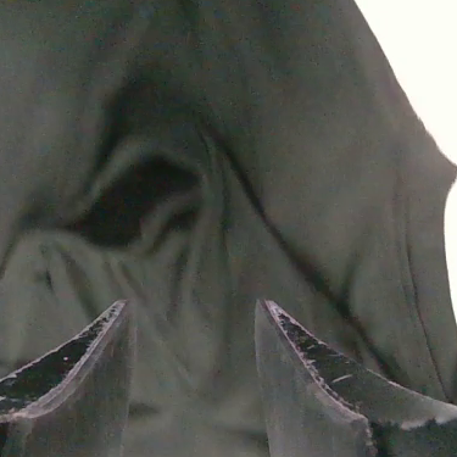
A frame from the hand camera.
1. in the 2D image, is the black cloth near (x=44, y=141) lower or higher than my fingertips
higher
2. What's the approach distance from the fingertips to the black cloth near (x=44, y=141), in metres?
0.119 m
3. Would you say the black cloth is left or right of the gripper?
left
